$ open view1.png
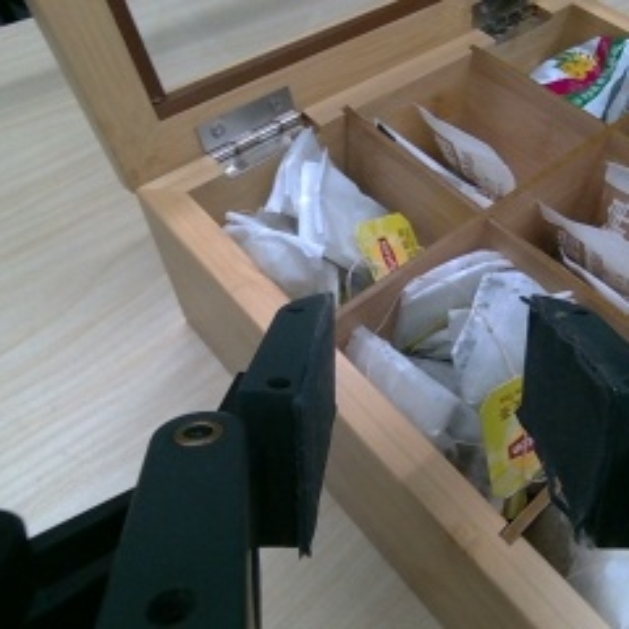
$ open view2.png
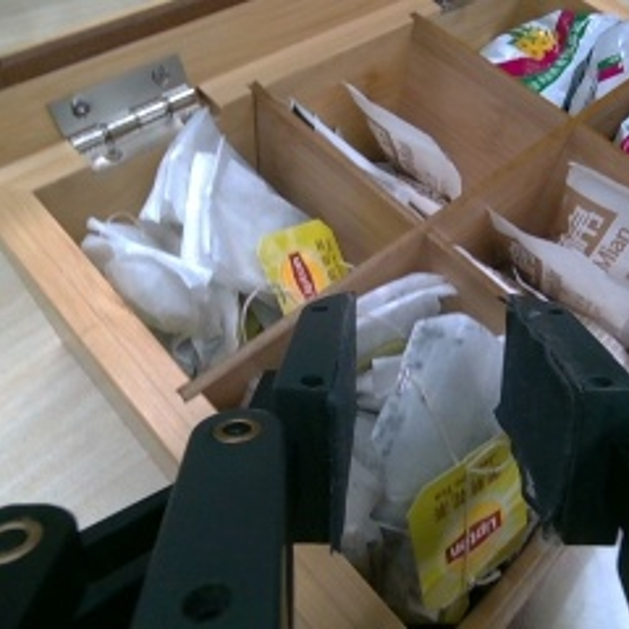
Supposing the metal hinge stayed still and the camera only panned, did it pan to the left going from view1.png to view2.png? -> no
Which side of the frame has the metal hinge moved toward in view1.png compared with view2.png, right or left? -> right
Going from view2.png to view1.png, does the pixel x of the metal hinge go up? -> yes
